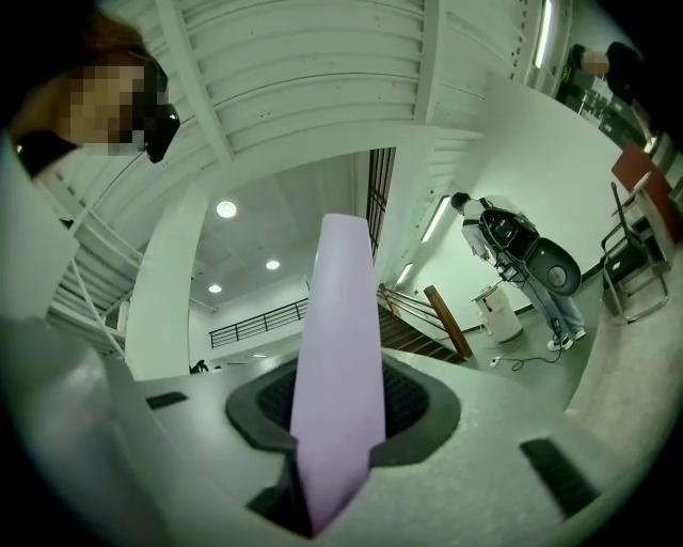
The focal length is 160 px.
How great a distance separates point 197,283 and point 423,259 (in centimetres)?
877.2

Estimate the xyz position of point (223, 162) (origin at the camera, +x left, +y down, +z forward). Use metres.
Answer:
(0.993, -0.888, 1.006)

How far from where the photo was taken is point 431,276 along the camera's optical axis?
13.211 ft

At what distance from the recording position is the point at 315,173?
4955 millimetres

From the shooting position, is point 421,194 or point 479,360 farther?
point 421,194

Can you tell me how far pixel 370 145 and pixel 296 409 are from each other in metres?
1.832

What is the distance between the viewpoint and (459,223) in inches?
104.08

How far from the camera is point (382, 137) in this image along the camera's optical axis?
4.228 feet

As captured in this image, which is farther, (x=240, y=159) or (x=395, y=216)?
(x=395, y=216)

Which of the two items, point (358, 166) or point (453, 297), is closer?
point (453, 297)

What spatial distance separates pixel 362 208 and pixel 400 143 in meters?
5.518

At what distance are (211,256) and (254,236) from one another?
1958 mm

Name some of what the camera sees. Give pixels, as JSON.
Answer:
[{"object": "person", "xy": [473, 212]}, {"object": "folder", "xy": [343, 332]}]

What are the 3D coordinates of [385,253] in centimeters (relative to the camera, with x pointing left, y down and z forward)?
(-100.2, -37.7, 369.0)

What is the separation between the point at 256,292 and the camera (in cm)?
710.6

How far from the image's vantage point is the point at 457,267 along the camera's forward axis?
307.2 cm

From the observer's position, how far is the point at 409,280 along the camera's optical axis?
521.2 centimetres

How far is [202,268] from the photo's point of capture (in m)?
5.389
